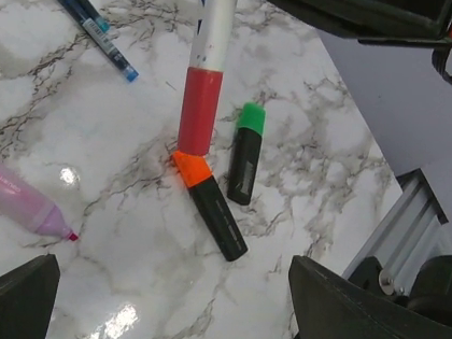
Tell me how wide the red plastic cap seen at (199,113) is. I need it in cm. 1.2 cm wide.
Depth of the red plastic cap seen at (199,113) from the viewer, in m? 0.148 m.
